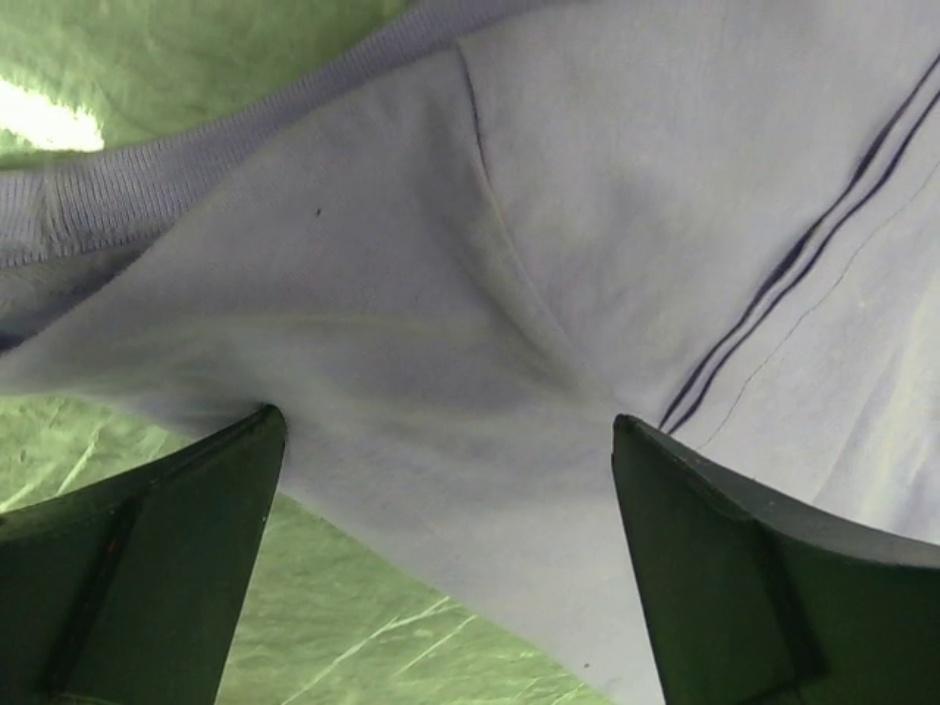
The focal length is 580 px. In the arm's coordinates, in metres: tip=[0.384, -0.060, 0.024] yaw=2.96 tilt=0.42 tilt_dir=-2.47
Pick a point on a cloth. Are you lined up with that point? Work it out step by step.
Cloth: at (526, 223)
Spot straight below the gripper: (436, 402)
Error right in the image: about 0.023 m
Error up in the image: about 0.049 m
Image right, in the arm's axes = (cos(yaw), sin(yaw)) = (cos(2.96), sin(2.96)) = (-0.984, 0.181)
Image up, in the arm's axes = (-sin(yaw), cos(yaw)) = (-0.181, -0.984)
Move = error right * image right + error up * image up = 0.023 * (-0.984, 0.181) + 0.049 * (-0.181, -0.984) = (-0.032, -0.044) m
Goal = tip + move = (0.384, -0.060) + (-0.032, -0.044) = (0.352, -0.104) m
Distance to move = sqrt((-0.032)^2 + (-0.044)^2) = 0.054 m
Lined up (within 0.02 m)? 0.054 >= 0.02, so no
